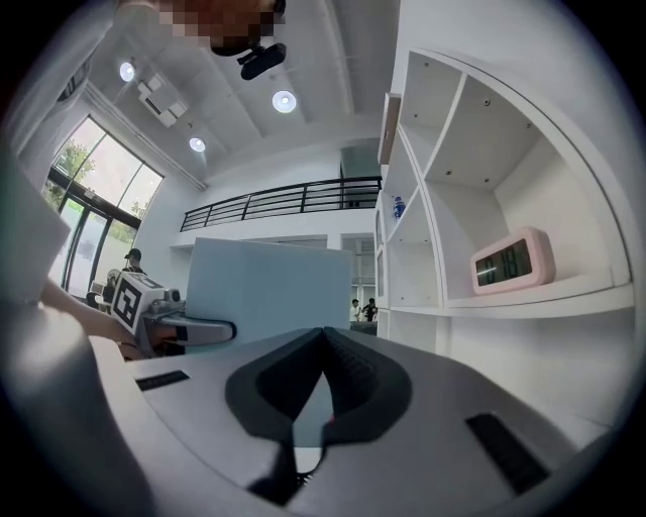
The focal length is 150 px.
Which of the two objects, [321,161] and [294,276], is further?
[321,161]

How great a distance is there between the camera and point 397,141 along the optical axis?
0.492 meters

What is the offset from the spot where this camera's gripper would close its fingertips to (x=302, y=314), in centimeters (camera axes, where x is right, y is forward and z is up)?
(-2.1, 8.2, -2.4)

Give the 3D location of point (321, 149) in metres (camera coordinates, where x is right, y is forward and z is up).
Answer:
(-0.057, 3.359, 2.620)

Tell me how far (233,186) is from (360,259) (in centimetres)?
396.0

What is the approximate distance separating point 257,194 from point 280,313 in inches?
148.76

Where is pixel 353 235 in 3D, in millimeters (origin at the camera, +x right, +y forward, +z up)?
(472, 2359, 305)

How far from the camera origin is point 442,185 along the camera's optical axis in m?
0.301

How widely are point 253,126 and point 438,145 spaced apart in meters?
4.955

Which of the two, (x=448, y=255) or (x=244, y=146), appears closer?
(x=448, y=255)

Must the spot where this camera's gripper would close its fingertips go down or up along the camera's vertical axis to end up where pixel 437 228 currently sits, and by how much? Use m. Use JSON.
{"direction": "up", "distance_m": 0.109}

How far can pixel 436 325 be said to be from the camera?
0.557 meters

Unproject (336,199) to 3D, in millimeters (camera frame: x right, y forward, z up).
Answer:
(246, 2810, 1066)

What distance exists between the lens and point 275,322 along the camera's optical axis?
7.15 inches

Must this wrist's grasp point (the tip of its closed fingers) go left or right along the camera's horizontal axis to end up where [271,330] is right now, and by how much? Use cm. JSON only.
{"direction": "left", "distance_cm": 6.1}

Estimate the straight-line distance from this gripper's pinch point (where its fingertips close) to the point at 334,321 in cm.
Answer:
9.6

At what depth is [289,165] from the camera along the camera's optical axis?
3464mm

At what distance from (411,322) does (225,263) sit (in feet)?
2.323

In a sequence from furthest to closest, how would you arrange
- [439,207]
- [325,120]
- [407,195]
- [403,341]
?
[325,120]
[407,195]
[403,341]
[439,207]

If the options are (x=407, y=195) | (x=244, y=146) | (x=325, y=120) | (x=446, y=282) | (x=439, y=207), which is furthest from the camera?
(x=244, y=146)

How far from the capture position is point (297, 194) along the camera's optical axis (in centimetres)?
302.7

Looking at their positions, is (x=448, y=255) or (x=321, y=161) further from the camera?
(x=321, y=161)

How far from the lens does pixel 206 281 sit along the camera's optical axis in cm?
17.7

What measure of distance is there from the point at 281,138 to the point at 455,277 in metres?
4.877

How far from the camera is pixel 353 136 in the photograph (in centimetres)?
300.4

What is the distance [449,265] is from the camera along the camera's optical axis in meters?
0.251

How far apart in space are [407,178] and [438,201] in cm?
47.7
